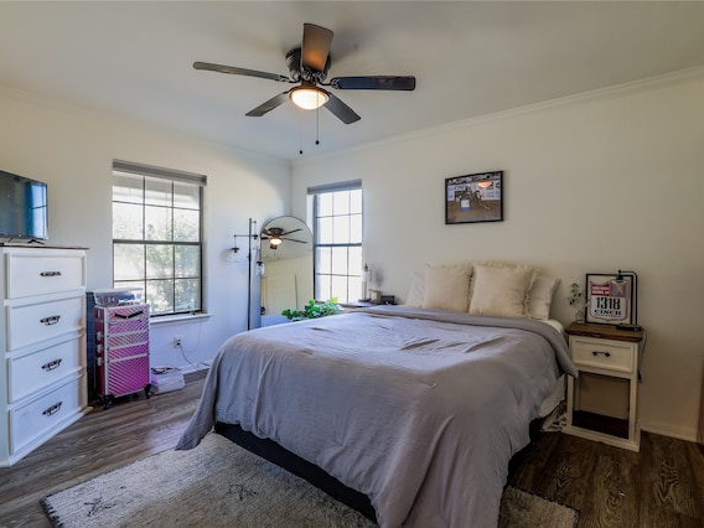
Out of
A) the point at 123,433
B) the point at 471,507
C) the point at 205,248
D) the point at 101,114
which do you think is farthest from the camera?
the point at 205,248

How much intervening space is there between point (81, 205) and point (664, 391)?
16.1 ft

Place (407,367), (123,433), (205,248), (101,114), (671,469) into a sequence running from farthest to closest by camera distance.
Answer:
(205,248), (101,114), (123,433), (671,469), (407,367)

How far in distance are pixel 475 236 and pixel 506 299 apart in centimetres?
81

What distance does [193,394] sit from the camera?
3.28m

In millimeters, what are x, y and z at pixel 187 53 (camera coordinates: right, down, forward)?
(-1060, -1362, 2341)

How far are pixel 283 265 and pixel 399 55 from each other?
9.79 ft

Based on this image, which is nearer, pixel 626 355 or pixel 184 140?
pixel 626 355

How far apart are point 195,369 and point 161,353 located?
42cm

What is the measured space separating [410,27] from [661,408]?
3.06 m

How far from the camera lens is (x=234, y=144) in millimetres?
4225

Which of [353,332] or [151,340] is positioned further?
[151,340]

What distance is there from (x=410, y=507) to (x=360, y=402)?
0.41m

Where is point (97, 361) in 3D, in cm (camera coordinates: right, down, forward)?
(-213, 82, 306)

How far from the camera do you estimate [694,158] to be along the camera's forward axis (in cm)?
233

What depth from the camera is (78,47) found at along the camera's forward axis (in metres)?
2.30

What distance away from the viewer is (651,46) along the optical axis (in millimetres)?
2096

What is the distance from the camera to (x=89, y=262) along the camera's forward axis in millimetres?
3288

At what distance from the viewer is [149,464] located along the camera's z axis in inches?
84.7

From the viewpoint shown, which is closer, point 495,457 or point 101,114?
point 495,457

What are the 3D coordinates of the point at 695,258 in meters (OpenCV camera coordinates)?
(2.34, -0.04, 2.33)

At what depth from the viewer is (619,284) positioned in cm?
255

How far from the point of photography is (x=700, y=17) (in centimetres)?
183
